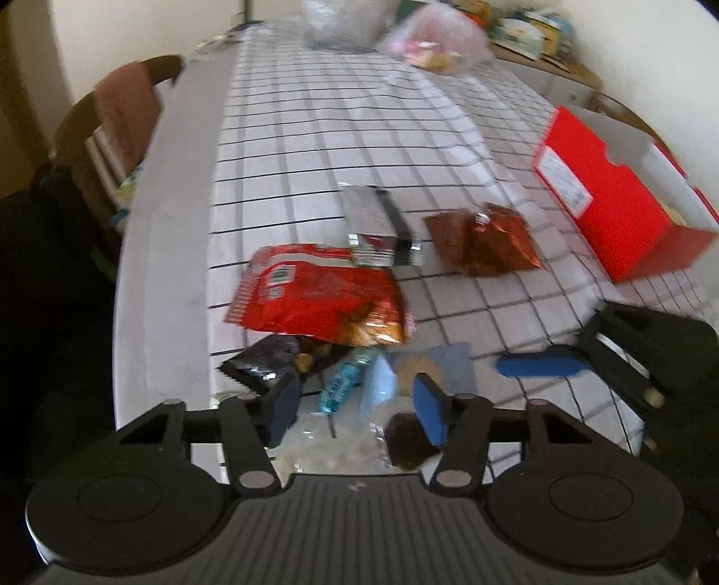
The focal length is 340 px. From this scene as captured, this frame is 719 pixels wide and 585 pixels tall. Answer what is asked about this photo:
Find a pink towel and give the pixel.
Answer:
(121, 104)

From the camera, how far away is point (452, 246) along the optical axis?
24.9 cm

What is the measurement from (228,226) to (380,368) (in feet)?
0.61

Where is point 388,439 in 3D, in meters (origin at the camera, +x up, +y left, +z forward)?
(-0.080, -0.018, 0.182)

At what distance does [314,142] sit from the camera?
14.41 inches

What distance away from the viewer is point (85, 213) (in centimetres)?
46.5

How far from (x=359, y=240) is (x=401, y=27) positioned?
615mm

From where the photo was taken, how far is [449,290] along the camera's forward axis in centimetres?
26.8

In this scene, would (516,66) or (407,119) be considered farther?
(516,66)

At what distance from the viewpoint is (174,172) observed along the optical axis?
0.32 m

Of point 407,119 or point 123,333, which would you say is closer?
point 123,333

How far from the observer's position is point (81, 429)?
32.5 cm

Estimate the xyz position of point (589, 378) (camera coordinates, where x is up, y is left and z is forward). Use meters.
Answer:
(-0.067, -0.201, 0.234)

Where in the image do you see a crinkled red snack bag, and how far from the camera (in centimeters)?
[314, 296], 19.3 centimeters

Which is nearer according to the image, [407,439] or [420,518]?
[420,518]

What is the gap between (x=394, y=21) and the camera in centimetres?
55.4

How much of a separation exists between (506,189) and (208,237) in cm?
31.9

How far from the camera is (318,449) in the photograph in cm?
19.3

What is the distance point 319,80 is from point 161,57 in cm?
45.3
